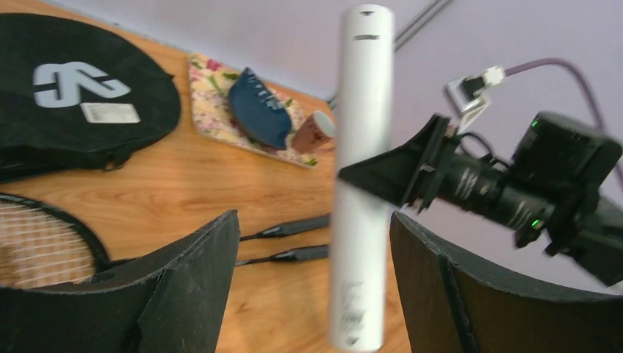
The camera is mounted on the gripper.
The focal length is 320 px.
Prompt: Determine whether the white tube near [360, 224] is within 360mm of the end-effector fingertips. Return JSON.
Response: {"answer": true}

